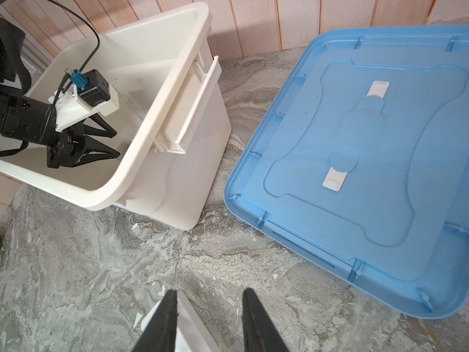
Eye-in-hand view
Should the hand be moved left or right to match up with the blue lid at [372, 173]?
The blue lid at [372, 173]? right.
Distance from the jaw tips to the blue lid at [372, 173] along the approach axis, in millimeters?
155 mm in the pointing direction.
